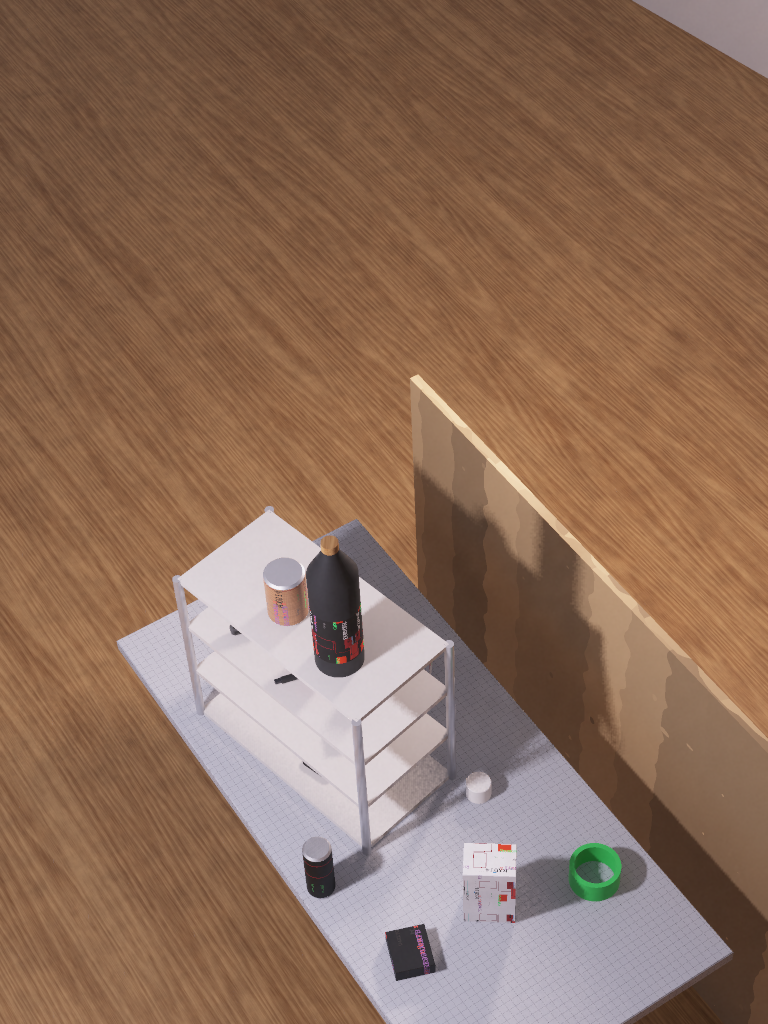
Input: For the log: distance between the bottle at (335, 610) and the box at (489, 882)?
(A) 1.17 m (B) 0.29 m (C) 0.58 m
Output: C
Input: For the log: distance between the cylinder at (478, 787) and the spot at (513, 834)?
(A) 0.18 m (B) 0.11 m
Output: B
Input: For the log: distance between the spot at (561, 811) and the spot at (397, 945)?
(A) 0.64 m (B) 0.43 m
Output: B
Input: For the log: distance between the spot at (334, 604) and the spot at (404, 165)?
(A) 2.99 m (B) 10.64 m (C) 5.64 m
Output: A
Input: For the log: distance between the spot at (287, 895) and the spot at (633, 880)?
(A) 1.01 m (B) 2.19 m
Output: A
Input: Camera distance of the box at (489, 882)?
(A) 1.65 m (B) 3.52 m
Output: B
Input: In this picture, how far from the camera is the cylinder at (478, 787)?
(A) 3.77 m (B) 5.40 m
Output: A
